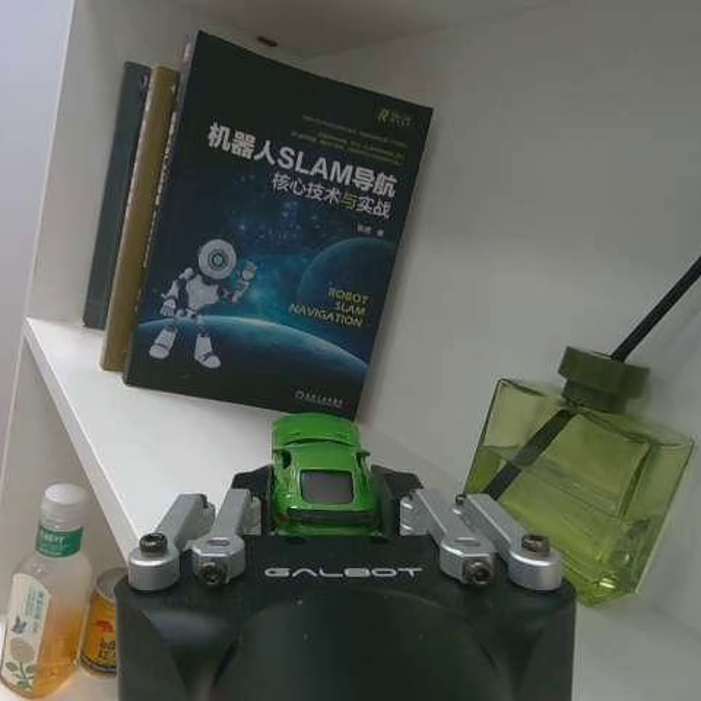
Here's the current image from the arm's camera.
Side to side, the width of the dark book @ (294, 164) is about 18.4 centimetres.
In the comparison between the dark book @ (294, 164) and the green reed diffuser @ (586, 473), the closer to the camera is the green reed diffuser.
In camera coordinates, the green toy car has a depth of 20.1 centimetres.
